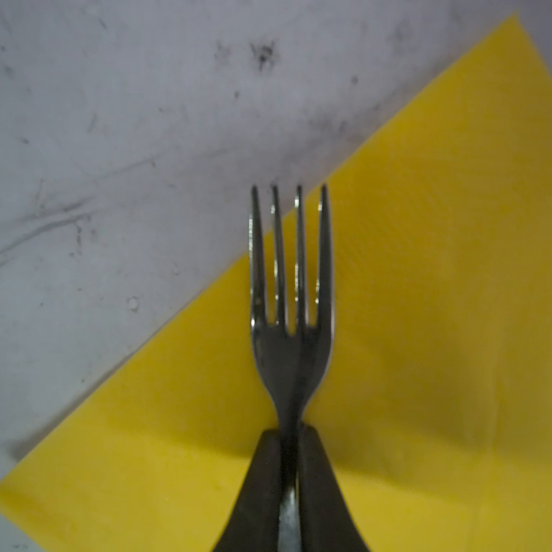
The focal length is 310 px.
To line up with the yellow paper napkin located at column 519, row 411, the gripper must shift right.
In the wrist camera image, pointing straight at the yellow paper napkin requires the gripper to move up.
